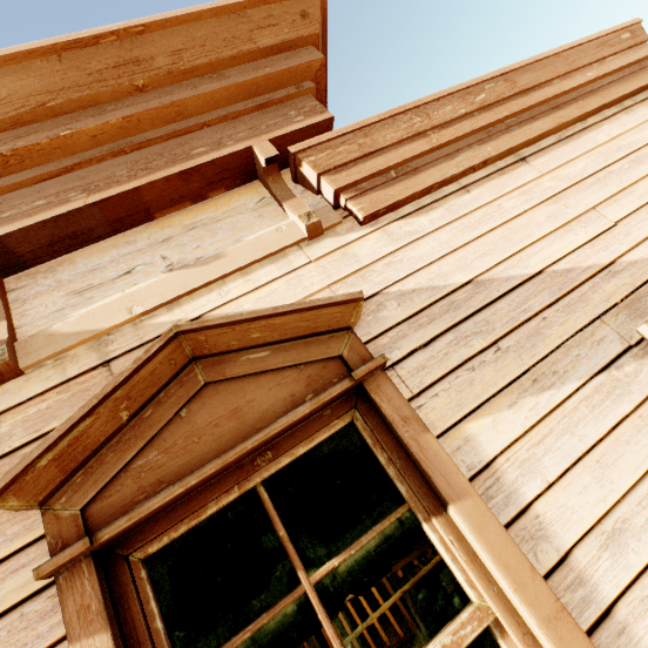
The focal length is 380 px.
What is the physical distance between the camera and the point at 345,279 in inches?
69.3

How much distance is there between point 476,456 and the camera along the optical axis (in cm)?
137

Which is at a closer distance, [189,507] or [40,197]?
[189,507]

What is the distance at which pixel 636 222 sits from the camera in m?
1.93

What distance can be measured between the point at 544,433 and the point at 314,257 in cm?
122

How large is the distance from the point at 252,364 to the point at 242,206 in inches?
37.1

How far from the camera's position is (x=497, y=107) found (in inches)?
88.6

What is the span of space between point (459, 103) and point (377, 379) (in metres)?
1.82

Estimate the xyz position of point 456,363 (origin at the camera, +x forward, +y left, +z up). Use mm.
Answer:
(1549, -547, -159)

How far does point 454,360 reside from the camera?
5.10 ft

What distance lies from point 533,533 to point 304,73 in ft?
8.00

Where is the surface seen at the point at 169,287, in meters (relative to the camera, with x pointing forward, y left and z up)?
(1.71, 0.70, 0.17)

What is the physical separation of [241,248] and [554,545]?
169 cm

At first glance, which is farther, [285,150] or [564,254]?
[285,150]

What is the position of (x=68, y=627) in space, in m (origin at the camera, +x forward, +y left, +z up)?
(1.14, 0.72, -0.86)

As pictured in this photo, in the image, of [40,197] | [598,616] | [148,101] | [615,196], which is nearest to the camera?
[598,616]

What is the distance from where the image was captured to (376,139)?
6.65ft

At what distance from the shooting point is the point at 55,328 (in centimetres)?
161

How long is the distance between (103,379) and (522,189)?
229 cm

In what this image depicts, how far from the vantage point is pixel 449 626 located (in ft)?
3.97

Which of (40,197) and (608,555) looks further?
(40,197)

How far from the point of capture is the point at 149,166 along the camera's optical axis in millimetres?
1835

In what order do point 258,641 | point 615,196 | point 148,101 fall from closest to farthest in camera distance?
1. point 258,641
2. point 148,101
3. point 615,196
